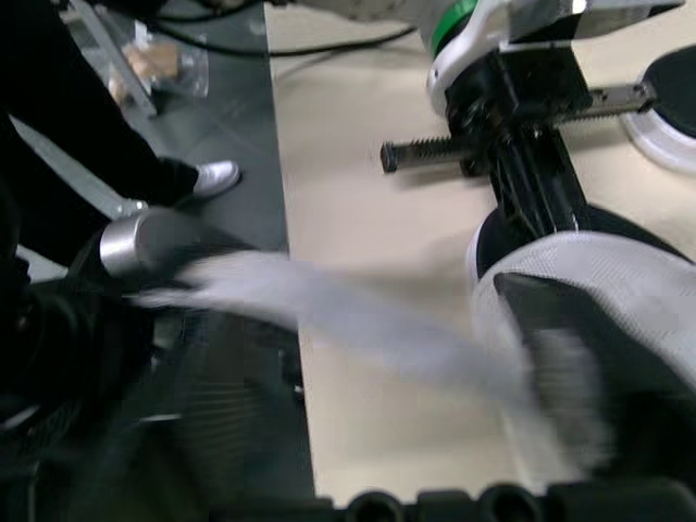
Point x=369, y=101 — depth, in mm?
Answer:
Point x=369, y=101 sits about 283 mm away.
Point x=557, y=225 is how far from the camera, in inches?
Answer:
Around 6.8 in.
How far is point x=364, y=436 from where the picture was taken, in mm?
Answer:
Roughly 178 mm from the viewpoint.
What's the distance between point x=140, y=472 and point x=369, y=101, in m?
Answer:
approx 0.265 m
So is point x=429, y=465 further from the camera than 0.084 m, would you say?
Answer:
Yes
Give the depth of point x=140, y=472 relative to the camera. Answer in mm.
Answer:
Looks like 61 mm.
